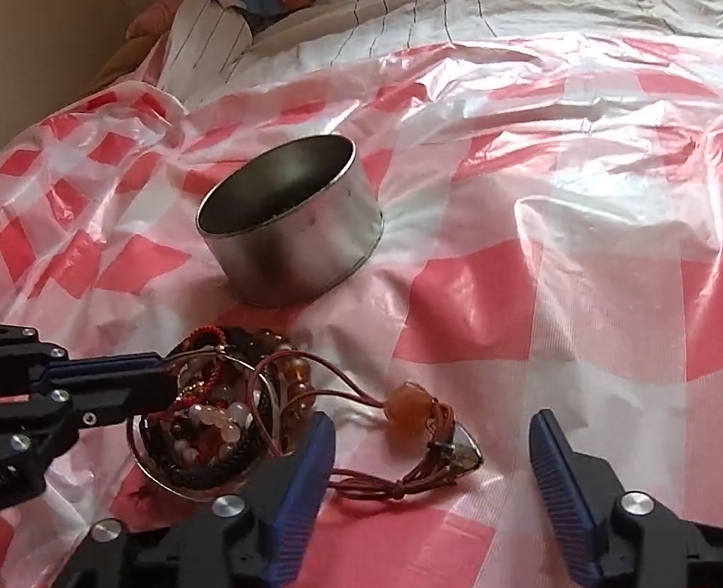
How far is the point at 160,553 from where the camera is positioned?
70 millimetres

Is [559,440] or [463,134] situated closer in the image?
[559,440]

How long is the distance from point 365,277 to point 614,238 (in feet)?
0.375

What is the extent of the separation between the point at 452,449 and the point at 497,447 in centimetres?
1.4

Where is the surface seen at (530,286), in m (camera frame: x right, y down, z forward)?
(0.064, -0.003, 0.156)

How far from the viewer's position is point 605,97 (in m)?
0.231

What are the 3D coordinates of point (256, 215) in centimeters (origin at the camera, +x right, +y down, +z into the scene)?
(-6.9, -5.1, 27.4)

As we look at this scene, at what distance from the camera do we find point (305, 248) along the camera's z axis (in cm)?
20.8

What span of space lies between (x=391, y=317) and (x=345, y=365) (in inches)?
1.09

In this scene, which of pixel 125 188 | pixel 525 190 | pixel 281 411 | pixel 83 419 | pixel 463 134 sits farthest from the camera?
pixel 125 188

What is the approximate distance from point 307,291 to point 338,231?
34mm

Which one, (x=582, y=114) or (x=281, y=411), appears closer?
(x=281, y=411)

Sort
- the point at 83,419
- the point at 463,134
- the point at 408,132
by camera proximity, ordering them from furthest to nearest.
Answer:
the point at 408,132
the point at 463,134
the point at 83,419

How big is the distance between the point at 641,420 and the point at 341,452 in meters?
0.102

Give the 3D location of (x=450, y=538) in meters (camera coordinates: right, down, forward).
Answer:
(0.024, 0.072, 0.111)

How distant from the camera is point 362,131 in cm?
31.5

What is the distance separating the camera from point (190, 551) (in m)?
0.065

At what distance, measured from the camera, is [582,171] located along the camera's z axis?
0.621 feet

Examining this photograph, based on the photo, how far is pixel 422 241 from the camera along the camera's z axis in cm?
20.8

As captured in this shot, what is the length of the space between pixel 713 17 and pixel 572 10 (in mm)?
207

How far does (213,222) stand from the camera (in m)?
0.247

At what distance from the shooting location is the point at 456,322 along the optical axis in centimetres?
16.3
